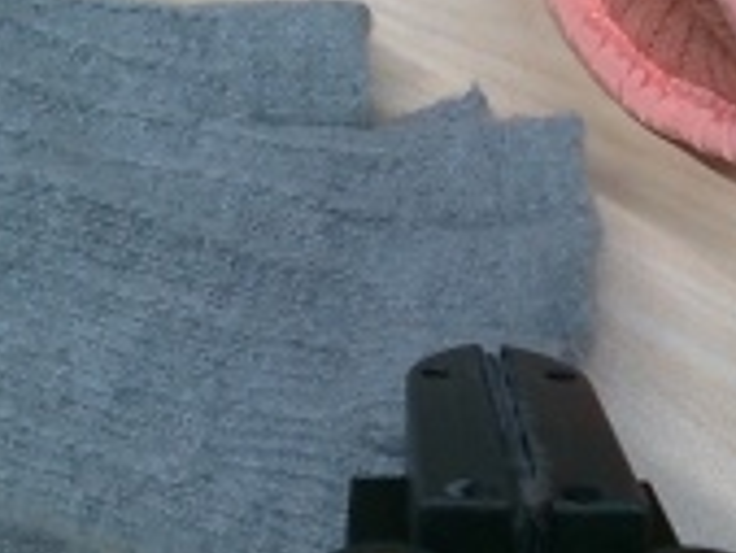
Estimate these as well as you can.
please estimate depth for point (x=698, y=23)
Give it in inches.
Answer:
Approx. 6.5 in
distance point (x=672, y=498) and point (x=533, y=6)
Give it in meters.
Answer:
Approx. 0.105 m
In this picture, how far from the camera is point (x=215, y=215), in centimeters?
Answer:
Approx. 14.1 cm
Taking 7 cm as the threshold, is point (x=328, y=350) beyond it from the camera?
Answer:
Yep
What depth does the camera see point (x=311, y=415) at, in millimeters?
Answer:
Approx. 120 mm
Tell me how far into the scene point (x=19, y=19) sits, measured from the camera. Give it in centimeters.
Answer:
Approx. 16.0 cm
